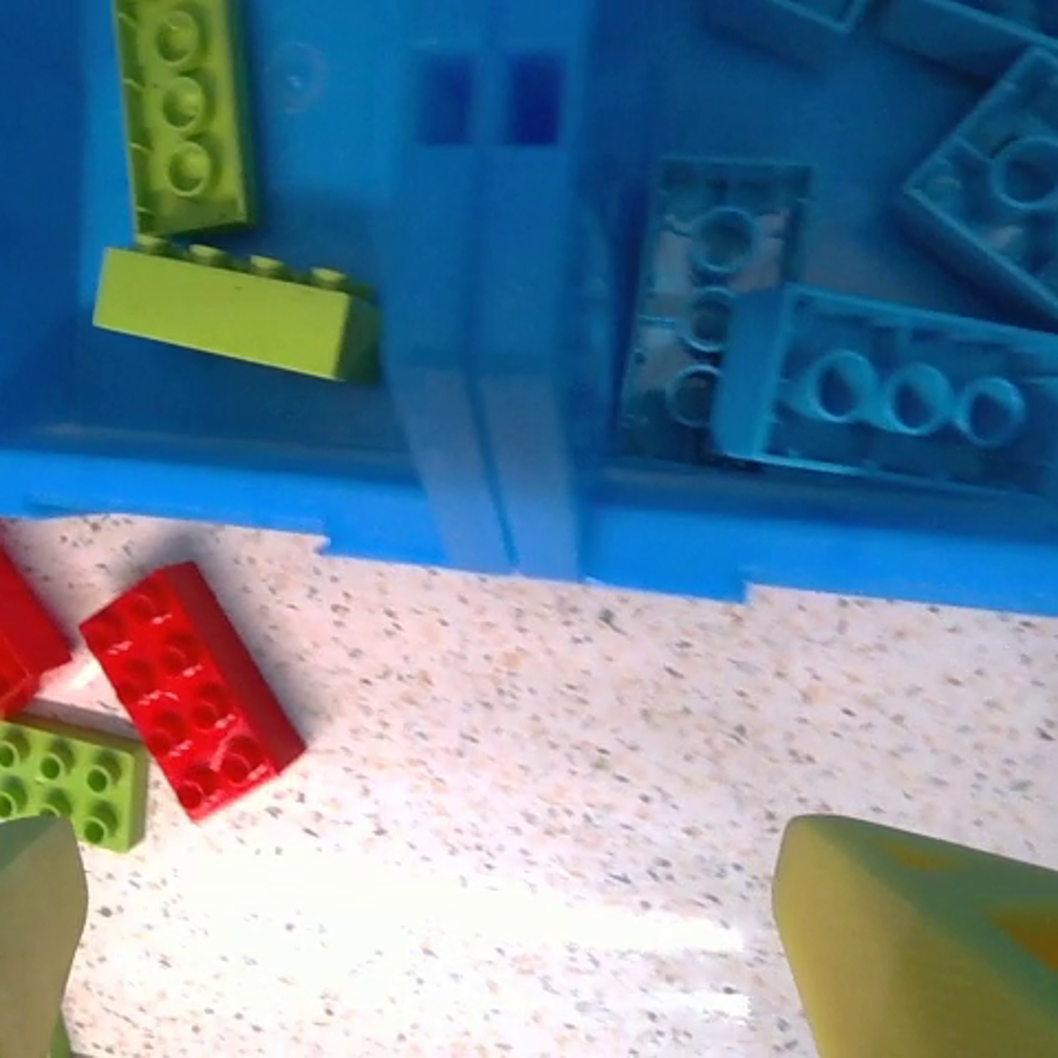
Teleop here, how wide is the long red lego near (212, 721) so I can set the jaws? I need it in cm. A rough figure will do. around 4 centimeters
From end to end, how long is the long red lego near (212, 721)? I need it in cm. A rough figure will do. around 6 centimeters
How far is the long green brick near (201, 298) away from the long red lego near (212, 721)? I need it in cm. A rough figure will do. around 11 centimeters
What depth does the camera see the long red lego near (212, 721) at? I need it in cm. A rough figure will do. around 22 centimeters
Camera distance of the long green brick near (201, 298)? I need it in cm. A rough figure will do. around 20 centimeters
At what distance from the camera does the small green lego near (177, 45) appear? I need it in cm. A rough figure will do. around 22 centimeters
